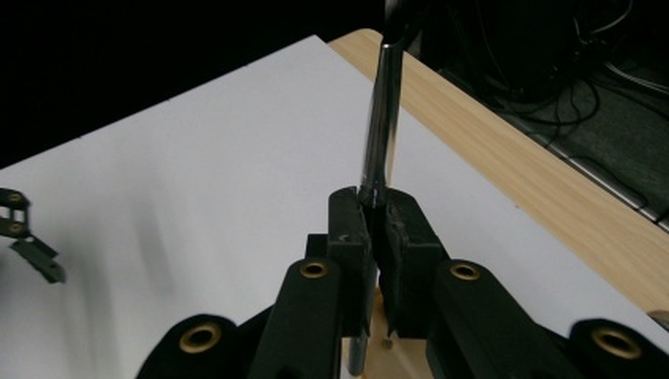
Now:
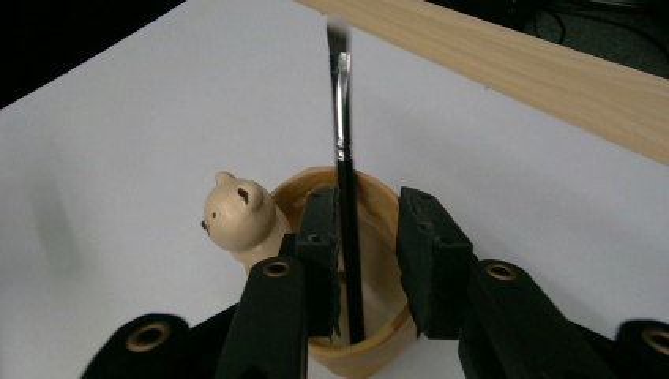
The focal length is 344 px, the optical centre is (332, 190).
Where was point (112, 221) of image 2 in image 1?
[205, 253]
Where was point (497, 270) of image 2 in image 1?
on the gripper
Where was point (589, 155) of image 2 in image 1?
[585, 287]
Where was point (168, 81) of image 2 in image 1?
[254, 132]
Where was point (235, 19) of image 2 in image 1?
[316, 86]
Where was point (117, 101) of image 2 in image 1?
[210, 141]
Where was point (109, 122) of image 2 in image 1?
[203, 159]
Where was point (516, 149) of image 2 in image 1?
[531, 268]
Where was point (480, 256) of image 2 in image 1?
hidden
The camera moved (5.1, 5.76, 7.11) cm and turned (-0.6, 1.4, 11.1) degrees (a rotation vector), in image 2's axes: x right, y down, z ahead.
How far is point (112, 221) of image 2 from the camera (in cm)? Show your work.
Match in image 1: (205, 253)
Lens distortion: small
Without the rotation = (205, 253) rotated by (0.6, -1.4, -11.1) degrees = (210, 274)
Parallax in x = 210 - 112 = 98 px
Pixels from centre = 210 - 332 = -122 px
Depth = (focal length · move right - pixels from centre · move ahead) / parallax = (344 · 5.1 - (-122) · 7.11) / 98 = (1754.4 - (-867.42)) / 98 = 2621.82 / 98 = 26.8 cm
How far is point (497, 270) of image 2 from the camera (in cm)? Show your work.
Match in image 1: it moves with the camera, so can't triangulate
Estimated depth ≈ 7.1 cm
